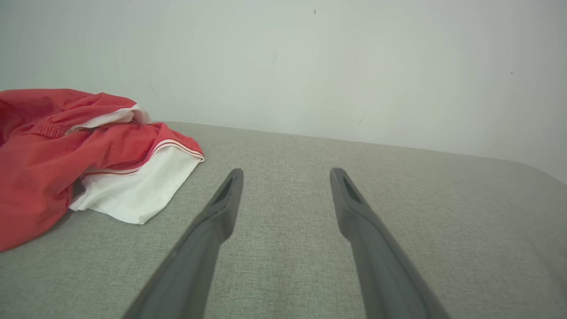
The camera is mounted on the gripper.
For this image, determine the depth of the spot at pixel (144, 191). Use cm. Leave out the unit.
25.2

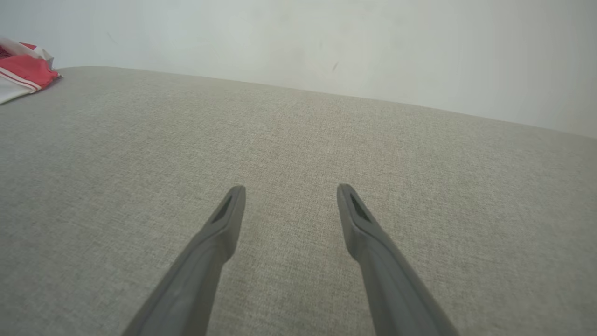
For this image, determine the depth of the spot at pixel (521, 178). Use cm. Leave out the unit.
19.0

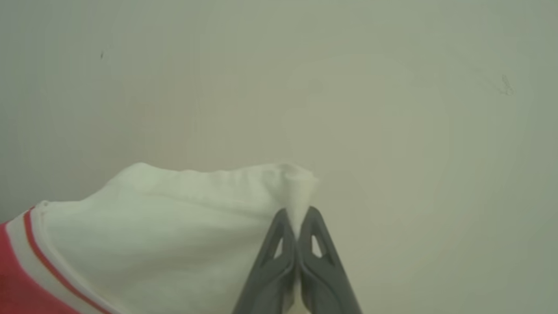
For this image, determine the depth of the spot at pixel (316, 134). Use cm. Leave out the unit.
43.9

